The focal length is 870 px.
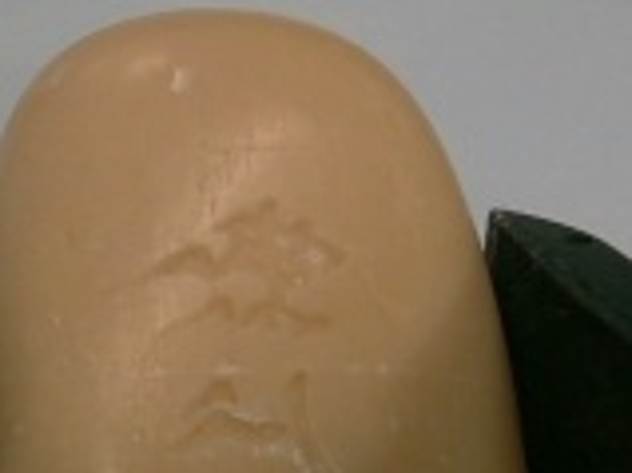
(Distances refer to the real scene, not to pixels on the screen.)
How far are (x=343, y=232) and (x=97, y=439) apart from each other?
31mm

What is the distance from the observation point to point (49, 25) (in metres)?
0.192

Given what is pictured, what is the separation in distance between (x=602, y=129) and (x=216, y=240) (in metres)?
0.159

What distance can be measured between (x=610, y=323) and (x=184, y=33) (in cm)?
5.1

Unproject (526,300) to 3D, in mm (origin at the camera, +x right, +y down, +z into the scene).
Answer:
(21, 6, 95)

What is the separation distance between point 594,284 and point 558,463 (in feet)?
0.058

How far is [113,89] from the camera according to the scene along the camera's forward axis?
0.293 ft

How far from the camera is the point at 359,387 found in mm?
80

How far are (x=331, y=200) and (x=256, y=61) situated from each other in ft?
0.060

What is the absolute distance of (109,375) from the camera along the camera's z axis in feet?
0.247

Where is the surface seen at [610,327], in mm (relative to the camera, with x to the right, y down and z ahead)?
(25, 8, 82)

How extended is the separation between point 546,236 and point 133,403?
0.049 metres

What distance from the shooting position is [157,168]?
0.274 ft

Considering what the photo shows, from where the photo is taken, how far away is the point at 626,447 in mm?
80

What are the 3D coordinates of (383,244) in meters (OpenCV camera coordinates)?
(0.006, 0.001, 0.087)

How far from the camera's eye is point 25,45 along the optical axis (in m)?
0.188

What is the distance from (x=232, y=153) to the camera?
0.085 m

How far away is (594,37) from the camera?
233 mm
